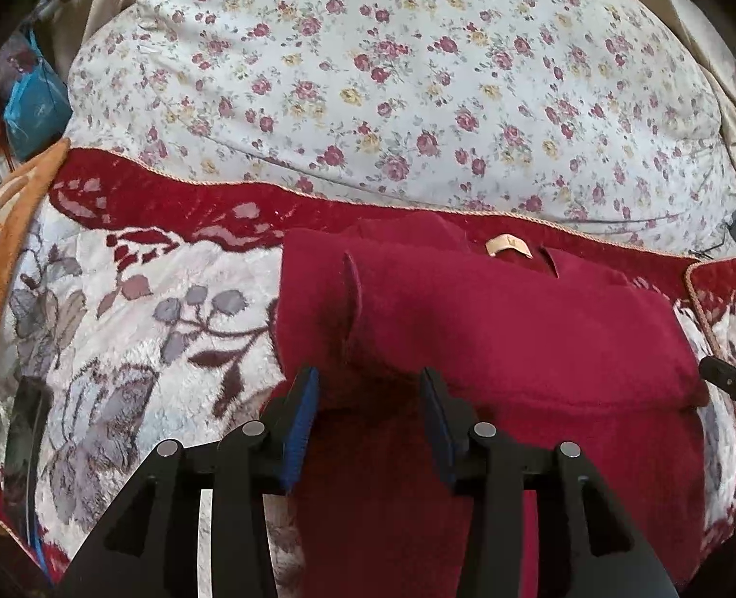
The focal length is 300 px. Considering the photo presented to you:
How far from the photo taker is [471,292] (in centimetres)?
16.2

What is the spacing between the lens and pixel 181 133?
30.1cm

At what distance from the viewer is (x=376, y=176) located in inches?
12.97

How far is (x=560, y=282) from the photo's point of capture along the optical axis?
204 mm

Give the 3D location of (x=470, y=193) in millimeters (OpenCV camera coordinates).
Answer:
(126, -130, 332)

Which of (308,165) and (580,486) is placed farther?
(308,165)

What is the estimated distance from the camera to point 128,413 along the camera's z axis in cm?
12.7

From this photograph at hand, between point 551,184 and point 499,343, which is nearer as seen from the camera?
point 499,343

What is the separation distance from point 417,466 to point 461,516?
1.29 inches

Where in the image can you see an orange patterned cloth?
[15, 206]

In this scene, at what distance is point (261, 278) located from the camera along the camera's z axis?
0.720 feet

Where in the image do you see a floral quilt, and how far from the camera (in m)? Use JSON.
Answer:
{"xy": [395, 95], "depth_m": 0.287}

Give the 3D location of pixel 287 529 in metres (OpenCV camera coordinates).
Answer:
(-0.038, 0.110, 0.106)

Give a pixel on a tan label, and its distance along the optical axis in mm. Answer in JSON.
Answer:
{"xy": [508, 245], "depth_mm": 255}

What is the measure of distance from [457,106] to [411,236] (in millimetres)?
198

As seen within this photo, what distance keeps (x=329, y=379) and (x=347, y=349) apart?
1.7 cm

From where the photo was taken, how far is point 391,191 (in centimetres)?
33.8

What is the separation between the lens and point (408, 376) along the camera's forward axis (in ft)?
0.428

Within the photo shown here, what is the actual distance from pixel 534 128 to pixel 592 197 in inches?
5.11

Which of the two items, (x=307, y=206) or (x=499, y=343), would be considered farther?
(x=307, y=206)

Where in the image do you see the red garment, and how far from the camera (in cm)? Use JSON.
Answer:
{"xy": [491, 336], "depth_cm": 14.6}

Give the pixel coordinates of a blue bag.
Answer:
(34,110)

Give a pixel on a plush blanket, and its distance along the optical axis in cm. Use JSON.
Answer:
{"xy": [130, 336], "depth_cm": 17.2}
